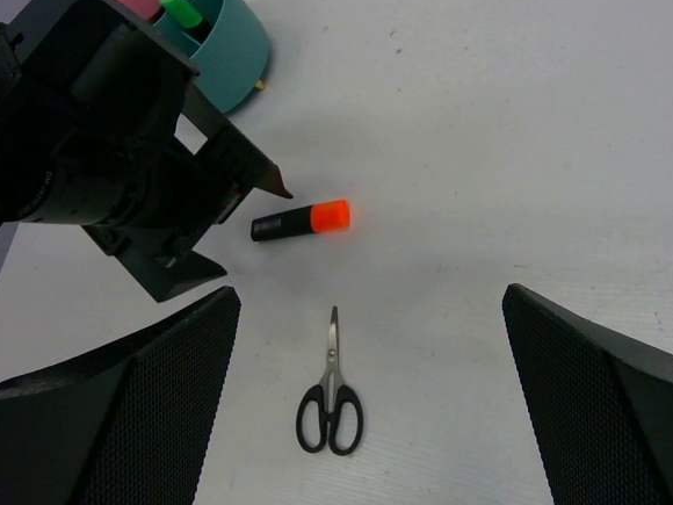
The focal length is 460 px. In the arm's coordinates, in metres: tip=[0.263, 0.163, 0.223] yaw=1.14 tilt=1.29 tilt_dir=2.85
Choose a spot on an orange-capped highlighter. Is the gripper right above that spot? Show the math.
Orange-capped highlighter: at (320, 217)
Going straight down, the gripper lands at: (501, 356)
Gap right in the picture ≈ -0.144 m
Gap up in the picture ≈ 0.127 m
Picture right, in the arm's axes = (cos(yaw), sin(yaw)) = (cos(1.14), sin(1.14)) = (0.418, 0.909)
Picture up, in the arm's axes = (-sin(yaw), cos(yaw)) = (-0.909, 0.418)
Move = gap right * picture right + gap up * picture up = -0.144 * (0.418, 0.909) + 0.127 * (-0.909, 0.418) = (-0.176, -0.078) m
Goal = tip + move = (0.263, 0.163) + (-0.176, -0.078) = (0.087, 0.085) m
Distance to move = sqrt((-0.176)^2 + (-0.078)^2) = 0.193 m
Lined up (within 0.02 m)? 0.193 >= 0.02, so no
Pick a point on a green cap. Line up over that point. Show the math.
Green cap: at (173, 0)
Going straight down, the gripper lands at: (501, 356)
Gap right in the picture ≈ -0.241 m
Gap up in the picture ≈ 0.318 m
Picture right, in the arm's axes = (cos(yaw), sin(yaw)) = (cos(1.14), sin(1.14)) = (0.418, 0.909)
Picture up, in the arm's axes = (-sin(yaw), cos(yaw)) = (-0.909, 0.418)
Move = gap right * picture right + gap up * picture up = -0.241 * (0.418, 0.909) + 0.318 * (-0.909, 0.418) = (-0.390, -0.086) m
Goal = tip + move = (0.263, 0.163) + (-0.390, -0.086) = (-0.127, 0.077) m
Distance to move = sqrt((-0.390)^2 + (-0.086)^2) = 0.399 m
Already lined up (within 0.02 m)? 0.399 >= 0.02, so no
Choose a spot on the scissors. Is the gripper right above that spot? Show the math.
Scissors: at (320, 394)
Going straight down, the gripper lands at: (501, 356)
Gap right in the picture ≈ -0.146 m
Gap up in the picture ≈ -0.023 m
Picture right, in the arm's axes = (cos(yaw), sin(yaw)) = (cos(1.14), sin(1.14)) = (0.418, 0.909)
Picture up, in the arm's axes = (-sin(yaw), cos(yaw)) = (-0.909, 0.418)
Move = gap right * picture right + gap up * picture up = -0.146 * (0.418, 0.909) + (-0.023) * (-0.909, 0.418) = (-0.040, -0.142) m
Goal = tip + move = (0.263, 0.163) + (-0.040, -0.142) = (0.223, 0.021) m
Distance to move = sqrt((-0.040)^2 + (-0.142)^2) = 0.148 m
Lined up (within 0.02 m)? 0.148 >= 0.02, so no
